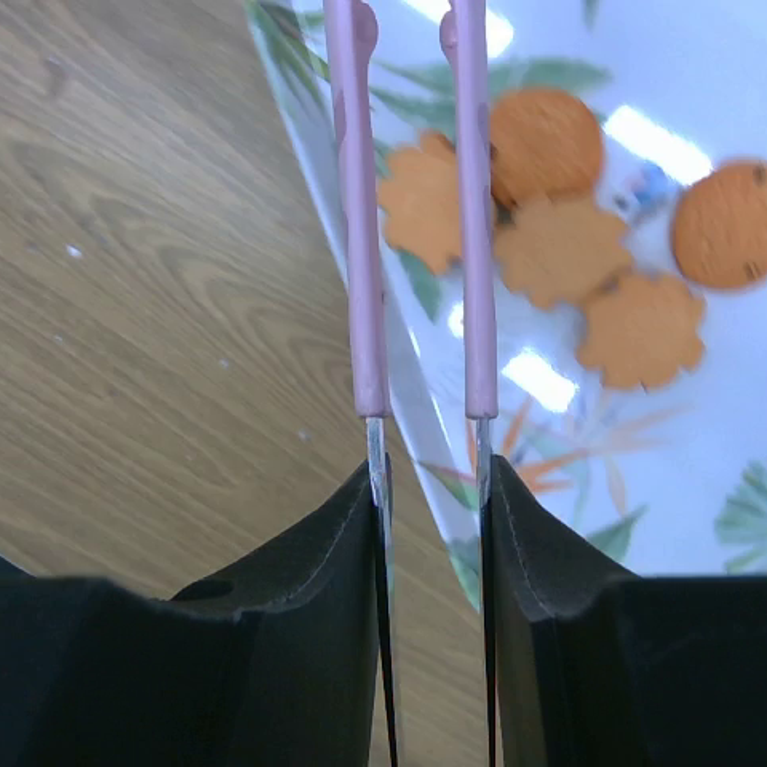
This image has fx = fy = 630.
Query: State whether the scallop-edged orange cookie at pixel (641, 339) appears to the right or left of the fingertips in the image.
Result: Right.
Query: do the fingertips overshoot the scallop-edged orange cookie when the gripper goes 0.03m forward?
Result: No.
